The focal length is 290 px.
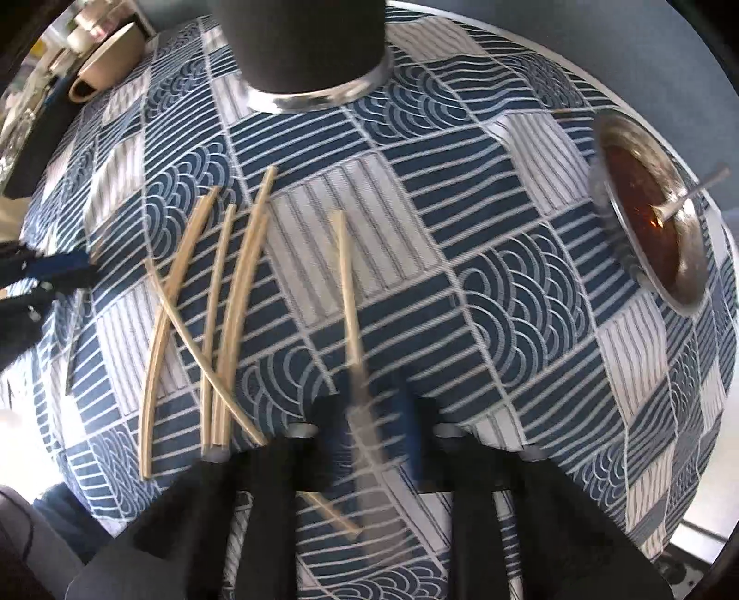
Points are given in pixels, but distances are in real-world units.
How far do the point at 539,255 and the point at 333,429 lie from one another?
0.139 metres

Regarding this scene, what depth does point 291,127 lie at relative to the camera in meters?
0.147

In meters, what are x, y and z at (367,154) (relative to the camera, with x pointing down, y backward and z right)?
(-0.085, -0.143, 0.000)

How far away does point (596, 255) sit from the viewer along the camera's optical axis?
0.139 metres

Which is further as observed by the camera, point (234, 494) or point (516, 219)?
point (516, 219)

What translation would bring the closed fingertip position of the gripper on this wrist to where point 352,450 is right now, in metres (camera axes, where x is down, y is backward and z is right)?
(0.035, 0.000, -0.009)

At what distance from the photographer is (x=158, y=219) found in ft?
0.466

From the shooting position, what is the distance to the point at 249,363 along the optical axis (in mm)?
134

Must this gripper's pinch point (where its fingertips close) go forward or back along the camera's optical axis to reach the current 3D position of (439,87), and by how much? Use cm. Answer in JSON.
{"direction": "forward", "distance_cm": 2.4}

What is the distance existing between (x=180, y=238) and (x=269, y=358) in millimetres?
92

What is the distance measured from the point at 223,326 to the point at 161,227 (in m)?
0.083

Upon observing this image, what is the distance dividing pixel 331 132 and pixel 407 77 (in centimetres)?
8.0

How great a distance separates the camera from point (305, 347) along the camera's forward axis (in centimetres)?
13.4

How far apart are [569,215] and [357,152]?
13.8cm

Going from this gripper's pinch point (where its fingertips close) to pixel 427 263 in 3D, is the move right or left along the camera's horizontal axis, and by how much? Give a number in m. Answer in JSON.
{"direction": "right", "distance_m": 0.028}

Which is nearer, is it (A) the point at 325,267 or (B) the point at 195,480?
(B) the point at 195,480

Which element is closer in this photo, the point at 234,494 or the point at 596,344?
the point at 234,494

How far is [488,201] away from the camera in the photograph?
14.2 cm

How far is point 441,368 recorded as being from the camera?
13.2cm

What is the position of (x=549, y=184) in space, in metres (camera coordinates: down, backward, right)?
(-0.079, -0.144, 0.117)

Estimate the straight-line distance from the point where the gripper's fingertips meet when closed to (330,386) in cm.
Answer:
2.0

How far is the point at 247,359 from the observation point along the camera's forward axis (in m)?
0.134

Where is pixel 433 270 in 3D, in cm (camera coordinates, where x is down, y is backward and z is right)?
(-1.8, -13.6, 3.1)

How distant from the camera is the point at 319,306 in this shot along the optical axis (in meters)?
0.136

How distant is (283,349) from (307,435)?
60 millimetres
